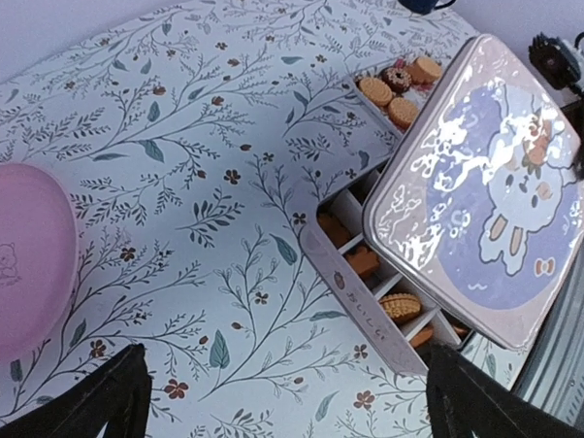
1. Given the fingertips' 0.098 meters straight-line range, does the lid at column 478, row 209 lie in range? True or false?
false
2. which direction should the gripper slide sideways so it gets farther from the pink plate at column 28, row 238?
right
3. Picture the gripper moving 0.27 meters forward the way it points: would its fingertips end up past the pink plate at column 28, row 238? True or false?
true
